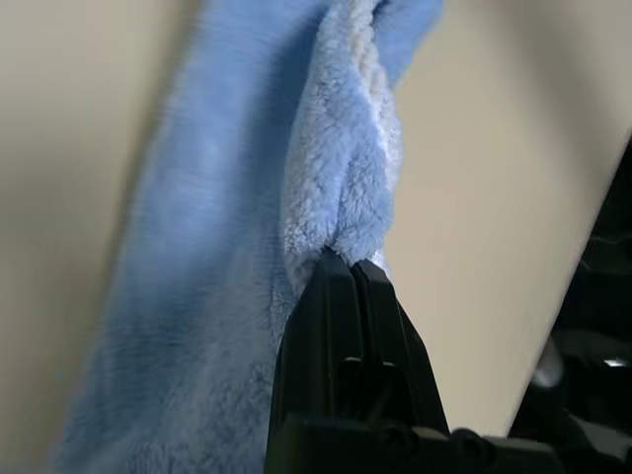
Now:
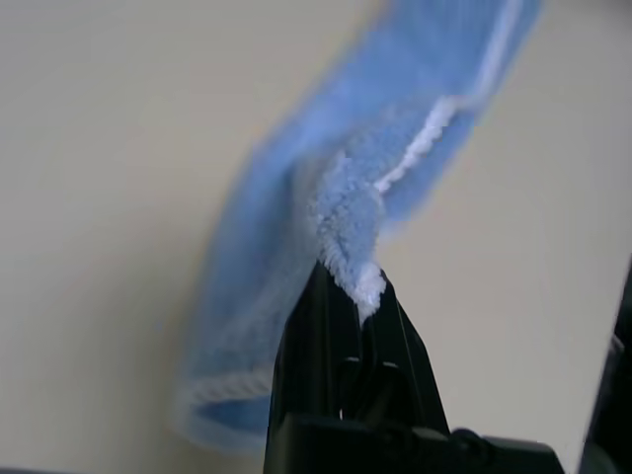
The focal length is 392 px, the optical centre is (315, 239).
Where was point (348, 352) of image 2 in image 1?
on the gripper
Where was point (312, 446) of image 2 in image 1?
on the gripper
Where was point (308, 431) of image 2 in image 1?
on the gripper
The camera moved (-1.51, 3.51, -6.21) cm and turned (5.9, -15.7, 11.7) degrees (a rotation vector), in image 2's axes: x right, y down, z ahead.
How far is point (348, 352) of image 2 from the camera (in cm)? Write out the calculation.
Match in image 1: it moves with the camera, so can't triangulate
Depth by eye ≈ 8.0 cm
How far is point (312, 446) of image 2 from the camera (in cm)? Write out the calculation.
Match in image 1: it moves with the camera, so can't triangulate
Depth by eye ≈ 5.6 cm
